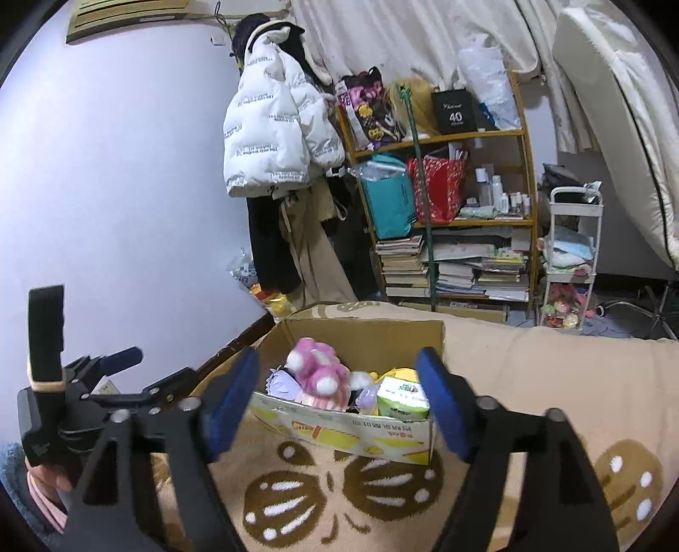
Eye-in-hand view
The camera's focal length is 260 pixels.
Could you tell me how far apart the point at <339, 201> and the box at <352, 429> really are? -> 106.0 centimetres
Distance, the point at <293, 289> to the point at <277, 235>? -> 26.0 centimetres
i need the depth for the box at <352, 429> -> 23.3 centimetres
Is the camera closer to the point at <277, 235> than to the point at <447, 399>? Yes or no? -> no
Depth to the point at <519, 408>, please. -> 25.4 centimetres
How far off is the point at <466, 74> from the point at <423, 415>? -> 103.0 centimetres
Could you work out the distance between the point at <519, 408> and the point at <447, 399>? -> 29.4 centimetres
